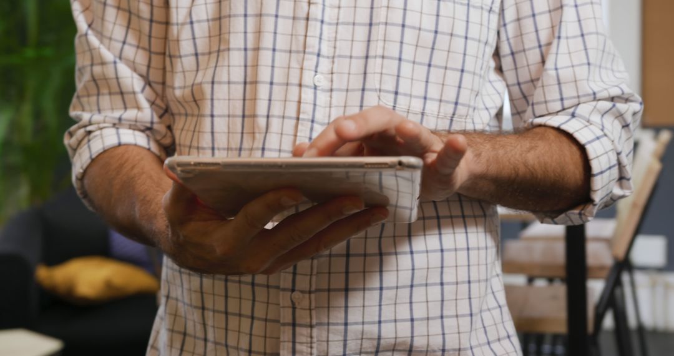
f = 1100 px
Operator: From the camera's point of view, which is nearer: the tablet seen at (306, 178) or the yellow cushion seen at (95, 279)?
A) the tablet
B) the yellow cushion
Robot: A
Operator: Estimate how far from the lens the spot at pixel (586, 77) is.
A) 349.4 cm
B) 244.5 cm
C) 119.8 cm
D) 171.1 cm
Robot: C
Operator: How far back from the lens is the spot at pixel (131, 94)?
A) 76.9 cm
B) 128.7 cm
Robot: B
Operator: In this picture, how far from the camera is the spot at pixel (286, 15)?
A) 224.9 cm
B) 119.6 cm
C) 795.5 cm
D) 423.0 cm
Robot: B
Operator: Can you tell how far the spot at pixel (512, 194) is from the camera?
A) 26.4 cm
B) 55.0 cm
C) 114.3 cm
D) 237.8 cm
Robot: C
